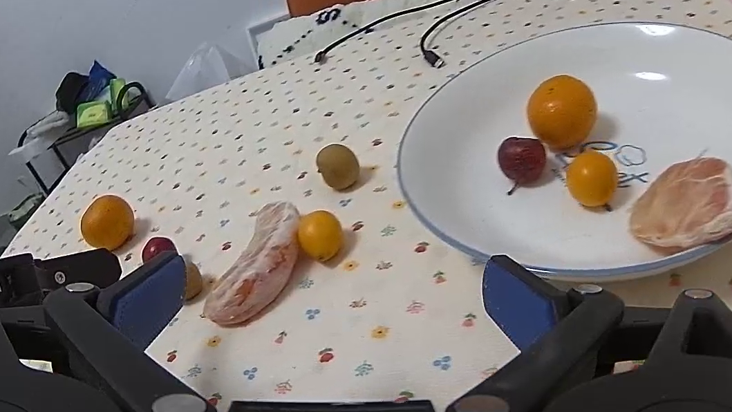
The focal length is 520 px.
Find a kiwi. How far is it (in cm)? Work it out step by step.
Location: (338, 164)
Edge pixels: (326, 146), (351, 186)
Apparent size = sqrt((351 - 326)^2 + (186 - 146)^2) = 47 px
True size ≈ 2.9 cm
Depth = focal length * true size / apparent size = 520 * 2.9 / 47 = 32.1 cm
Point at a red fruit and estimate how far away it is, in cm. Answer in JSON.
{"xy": [522, 157], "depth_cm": 24.2}
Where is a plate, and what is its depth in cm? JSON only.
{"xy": [680, 92], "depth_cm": 24.3}
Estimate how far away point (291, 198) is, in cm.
33.6
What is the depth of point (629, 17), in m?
0.38
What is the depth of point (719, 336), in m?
0.07
